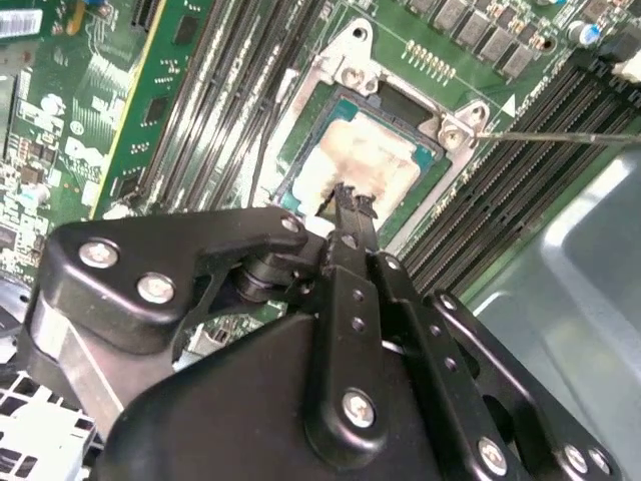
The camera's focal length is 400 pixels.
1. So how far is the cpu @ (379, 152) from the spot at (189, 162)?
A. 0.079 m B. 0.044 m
A.
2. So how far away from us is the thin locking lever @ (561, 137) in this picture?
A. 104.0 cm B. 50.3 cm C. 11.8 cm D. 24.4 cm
C.
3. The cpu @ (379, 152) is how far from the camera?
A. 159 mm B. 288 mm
A.
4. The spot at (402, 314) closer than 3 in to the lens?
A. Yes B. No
B.
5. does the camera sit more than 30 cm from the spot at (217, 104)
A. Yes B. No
B.
